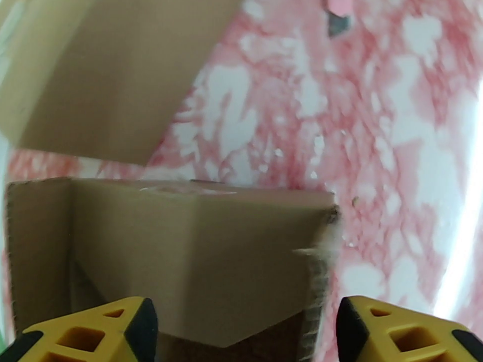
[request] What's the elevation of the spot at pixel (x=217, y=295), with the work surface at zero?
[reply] 16.5 centimetres.
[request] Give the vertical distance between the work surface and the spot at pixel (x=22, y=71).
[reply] 17.1 centimetres.
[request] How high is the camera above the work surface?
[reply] 29.8 centimetres.
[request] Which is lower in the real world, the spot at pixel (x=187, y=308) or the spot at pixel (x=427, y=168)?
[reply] The spot at pixel (x=427, y=168).
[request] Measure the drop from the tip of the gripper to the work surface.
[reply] 20.7 centimetres.
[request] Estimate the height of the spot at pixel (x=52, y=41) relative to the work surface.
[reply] 16.9 centimetres.
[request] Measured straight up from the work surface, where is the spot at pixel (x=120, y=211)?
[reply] 17.0 centimetres.
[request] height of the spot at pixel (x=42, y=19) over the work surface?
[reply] 17.0 centimetres.
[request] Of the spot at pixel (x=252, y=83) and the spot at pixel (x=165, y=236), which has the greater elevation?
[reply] The spot at pixel (x=165, y=236).
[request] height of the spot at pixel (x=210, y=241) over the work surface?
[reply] 16.8 centimetres.
